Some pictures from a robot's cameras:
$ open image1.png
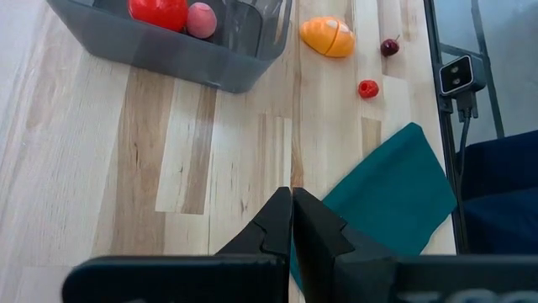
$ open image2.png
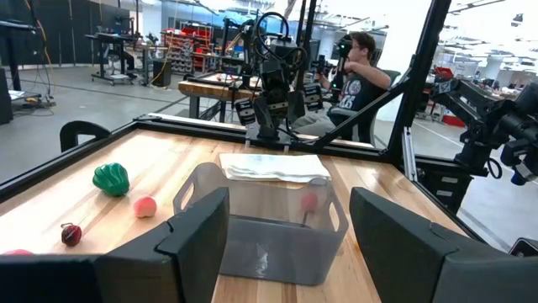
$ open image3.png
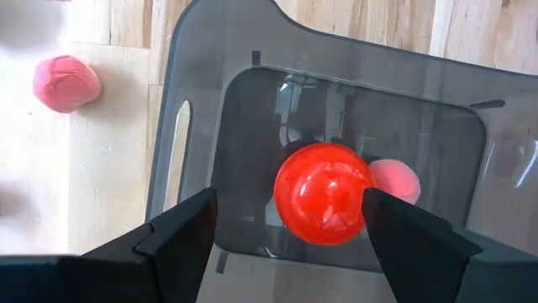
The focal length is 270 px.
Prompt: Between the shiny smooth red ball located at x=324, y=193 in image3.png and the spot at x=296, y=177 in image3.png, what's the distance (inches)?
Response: I get 0.6 in.

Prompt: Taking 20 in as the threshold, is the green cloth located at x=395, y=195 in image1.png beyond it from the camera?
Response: no

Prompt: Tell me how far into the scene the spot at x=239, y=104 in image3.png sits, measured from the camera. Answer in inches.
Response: 6.8 in, roughly.

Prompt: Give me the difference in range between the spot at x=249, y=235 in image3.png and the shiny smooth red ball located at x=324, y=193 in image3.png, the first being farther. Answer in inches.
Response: The gap is 1.8 in.

